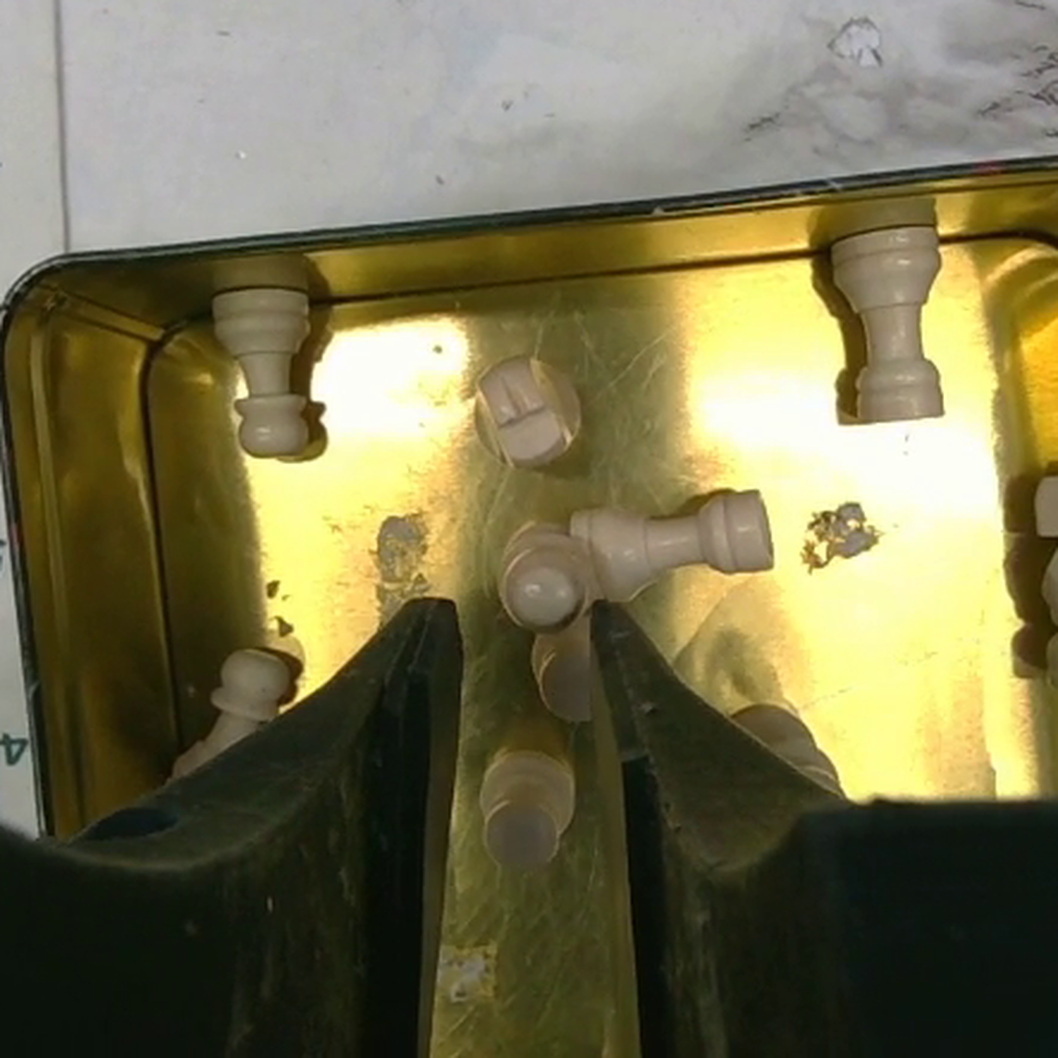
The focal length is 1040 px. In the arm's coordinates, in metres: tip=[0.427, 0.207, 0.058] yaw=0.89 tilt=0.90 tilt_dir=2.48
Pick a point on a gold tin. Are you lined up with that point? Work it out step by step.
Gold tin: at (638, 211)
Spot straight below the gripper: (526, 614)
Gap right in the image ≈ 0.017 m
Gap up in the image ≈ 0.054 m
Image right, in the arm's axes = (cos(yaw), sin(yaw)) = (cos(0.89), sin(0.89)) = (0.629, 0.777)
Image up, in the arm's axes = (-sin(yaw), cos(yaw)) = (-0.777, 0.629)
Move = gap right × image right + gap up × image up = 0.017 × (0.629, 0.777) + 0.054 × (-0.777, 0.629) = (-0.031, 0.047) m
Target = tip + move = (0.427, 0.207) + (-0.031, 0.047) = (0.396, 0.254) m
Length of the move = √((-0.031)² + 0.047²) = 0.056 m
Lined up (within 0.02 m)? 0.056 ≥ 0.02, so no
